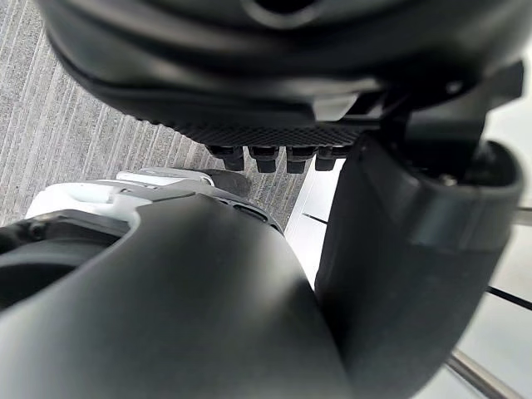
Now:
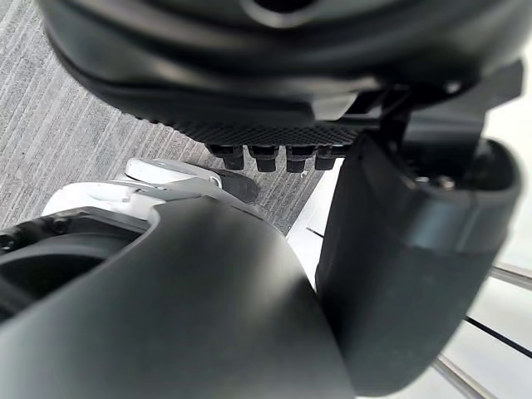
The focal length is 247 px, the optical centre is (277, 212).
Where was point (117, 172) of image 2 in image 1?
hidden
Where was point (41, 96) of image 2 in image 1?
[22, 129]
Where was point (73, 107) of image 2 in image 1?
[54, 134]
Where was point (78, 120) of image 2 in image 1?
[61, 146]
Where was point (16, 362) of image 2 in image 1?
out of view
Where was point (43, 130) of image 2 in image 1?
[31, 161]
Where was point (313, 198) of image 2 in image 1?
[306, 181]
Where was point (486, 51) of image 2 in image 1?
on the gripper
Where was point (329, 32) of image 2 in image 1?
on the gripper
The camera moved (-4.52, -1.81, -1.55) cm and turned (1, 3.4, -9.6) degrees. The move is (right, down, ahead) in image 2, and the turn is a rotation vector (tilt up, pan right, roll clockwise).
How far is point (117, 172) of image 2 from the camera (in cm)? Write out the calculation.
In image 1: hidden, so can't triangulate
Depth ≈ 54.7 cm
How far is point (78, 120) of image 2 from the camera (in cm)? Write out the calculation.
In image 1: (61, 146)
Lens distortion: small
Without the rotation = (61, 146) rotated by (-1, -3.4, 9.6) degrees = (50, 109)
Disparity in x = 50 - 78 = -28 px
Pixels from centre = 50 - 277 = -227 px
Depth = (focal length · move right - pixels from centre · move ahead) / disparity = (247 · (-4.52) - (-227) · (-1.55)) / (-28) = (-1116.44 - 351.85) / (-28) = -1468.29 / (-28) = 52.4 cm
